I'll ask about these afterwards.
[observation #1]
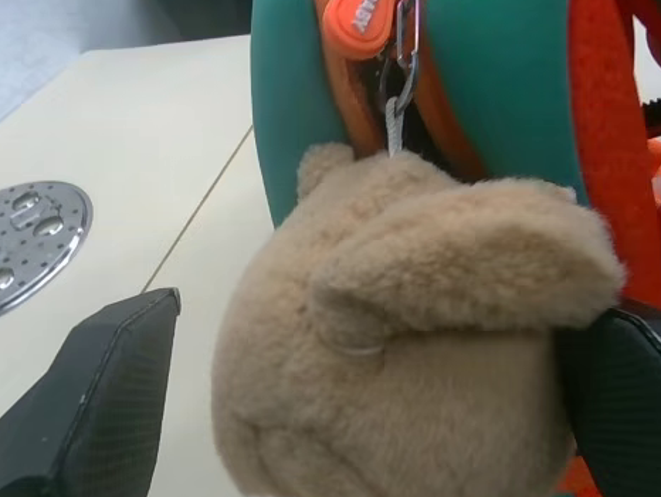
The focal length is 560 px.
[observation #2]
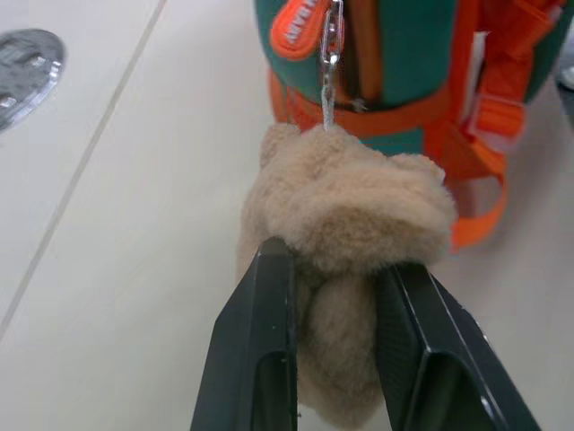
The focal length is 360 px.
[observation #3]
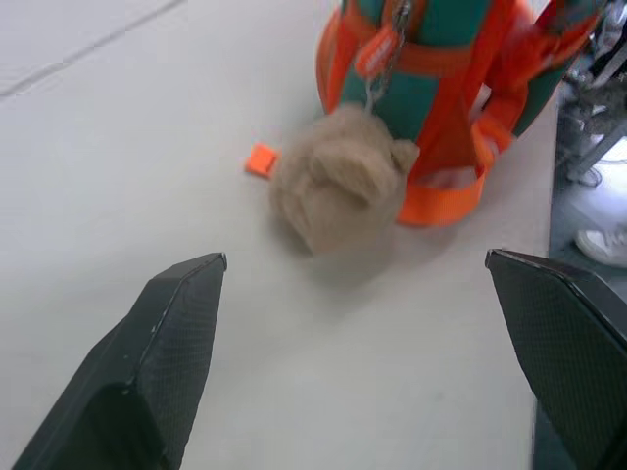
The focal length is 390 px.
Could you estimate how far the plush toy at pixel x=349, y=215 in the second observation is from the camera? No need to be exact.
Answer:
69 mm
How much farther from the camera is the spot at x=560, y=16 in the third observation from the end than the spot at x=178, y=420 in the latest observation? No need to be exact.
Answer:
23 mm
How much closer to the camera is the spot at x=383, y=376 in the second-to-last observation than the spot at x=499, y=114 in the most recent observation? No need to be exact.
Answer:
185 mm
